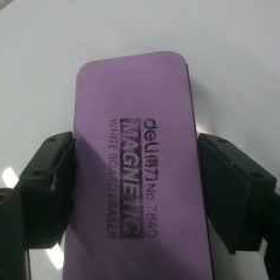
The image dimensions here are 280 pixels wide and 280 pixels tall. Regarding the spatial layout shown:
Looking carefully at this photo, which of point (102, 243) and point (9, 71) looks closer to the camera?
point (102, 243)

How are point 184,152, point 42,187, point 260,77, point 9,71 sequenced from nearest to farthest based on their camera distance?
point 42,187 → point 184,152 → point 260,77 → point 9,71

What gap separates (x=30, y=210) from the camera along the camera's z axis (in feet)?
0.222

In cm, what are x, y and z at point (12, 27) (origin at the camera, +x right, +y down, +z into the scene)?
(-9.4, -8.3, 17.7)

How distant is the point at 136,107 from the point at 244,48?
0.088 m

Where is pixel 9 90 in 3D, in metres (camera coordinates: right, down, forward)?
(-0.084, -0.032, 0.156)

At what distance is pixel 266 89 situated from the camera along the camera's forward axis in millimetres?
136

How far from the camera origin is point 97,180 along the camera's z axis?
0.281 ft

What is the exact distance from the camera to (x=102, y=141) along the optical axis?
9.0cm

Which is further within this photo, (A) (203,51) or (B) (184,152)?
(A) (203,51)

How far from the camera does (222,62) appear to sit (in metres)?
0.145

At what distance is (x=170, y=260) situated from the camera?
0.076 metres

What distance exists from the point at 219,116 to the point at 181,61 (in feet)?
0.152

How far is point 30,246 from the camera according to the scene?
7.3 centimetres

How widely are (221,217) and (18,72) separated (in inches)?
5.86

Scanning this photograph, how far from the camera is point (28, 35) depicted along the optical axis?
17.1cm
